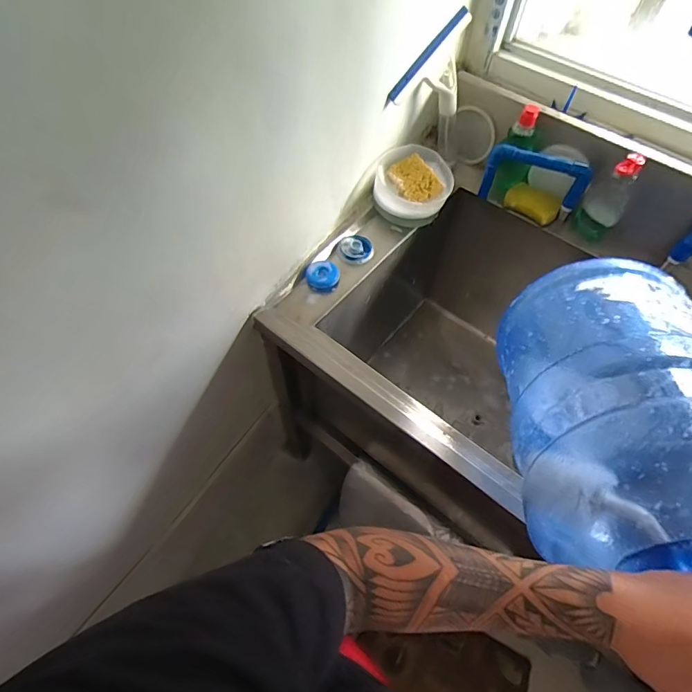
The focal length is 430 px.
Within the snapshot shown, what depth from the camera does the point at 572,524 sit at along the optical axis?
0.432 metres

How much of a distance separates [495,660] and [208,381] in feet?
3.456

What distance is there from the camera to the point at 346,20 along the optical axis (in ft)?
1.688

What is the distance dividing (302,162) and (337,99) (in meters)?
0.096

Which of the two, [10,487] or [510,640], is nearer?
[10,487]

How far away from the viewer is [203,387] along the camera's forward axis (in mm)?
670

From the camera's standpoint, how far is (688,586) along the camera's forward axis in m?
0.335

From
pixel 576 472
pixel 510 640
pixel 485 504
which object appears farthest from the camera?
pixel 510 640

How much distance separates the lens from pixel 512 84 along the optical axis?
0.832 meters

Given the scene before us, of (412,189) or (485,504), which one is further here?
(485,504)

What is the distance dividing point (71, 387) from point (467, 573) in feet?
1.311

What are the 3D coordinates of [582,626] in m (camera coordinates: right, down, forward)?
(0.175, 0.208, 0.319)

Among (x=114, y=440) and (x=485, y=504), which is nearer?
(x=114, y=440)

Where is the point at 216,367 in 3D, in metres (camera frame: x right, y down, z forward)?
(-0.201, 0.033, 0.673)

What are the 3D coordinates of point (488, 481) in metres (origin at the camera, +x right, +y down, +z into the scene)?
(0.199, 0.189, 0.603)

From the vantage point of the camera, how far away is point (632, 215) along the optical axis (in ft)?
2.478

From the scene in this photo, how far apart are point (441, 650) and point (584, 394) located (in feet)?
3.313

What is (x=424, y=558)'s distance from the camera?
0.343 m

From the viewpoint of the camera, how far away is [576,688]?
41.59 inches

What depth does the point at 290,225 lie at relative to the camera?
2.117 feet

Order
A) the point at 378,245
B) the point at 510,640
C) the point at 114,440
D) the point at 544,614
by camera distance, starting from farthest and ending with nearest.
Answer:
1. the point at 510,640
2. the point at 378,245
3. the point at 114,440
4. the point at 544,614

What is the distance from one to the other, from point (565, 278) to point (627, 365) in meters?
0.192

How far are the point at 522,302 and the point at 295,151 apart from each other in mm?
376
